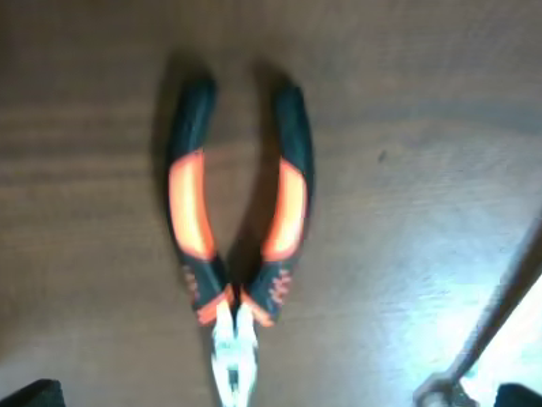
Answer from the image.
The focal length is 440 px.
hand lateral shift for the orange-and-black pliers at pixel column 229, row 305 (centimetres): left by 2.0
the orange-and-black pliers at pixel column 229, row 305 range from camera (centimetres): 17.9
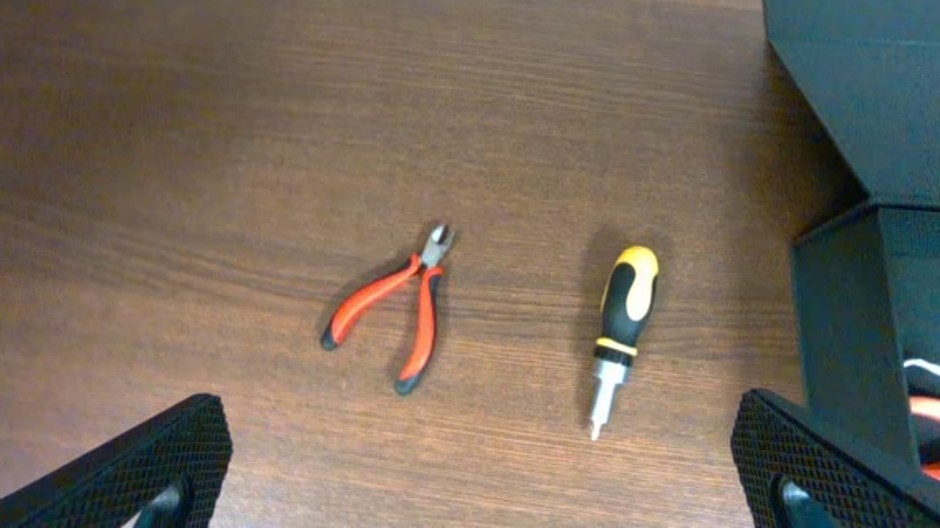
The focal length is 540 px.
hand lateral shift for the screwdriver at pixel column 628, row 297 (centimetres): right by 8.7
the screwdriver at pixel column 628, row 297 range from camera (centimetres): 32.4
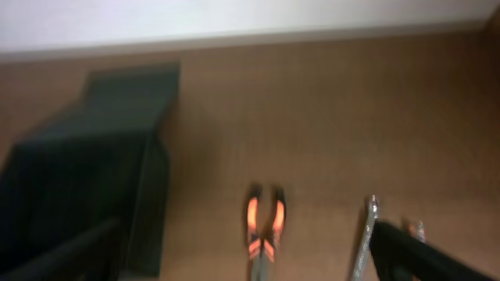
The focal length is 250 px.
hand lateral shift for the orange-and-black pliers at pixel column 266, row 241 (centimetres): right by 2.4
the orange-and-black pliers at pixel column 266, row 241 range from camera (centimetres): 33.6
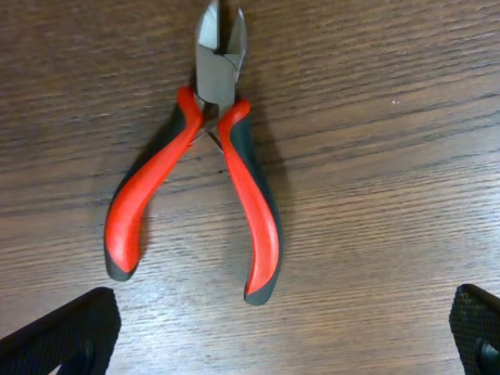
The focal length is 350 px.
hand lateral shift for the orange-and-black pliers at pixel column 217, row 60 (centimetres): left by 2.1
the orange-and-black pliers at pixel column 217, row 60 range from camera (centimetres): 10.9
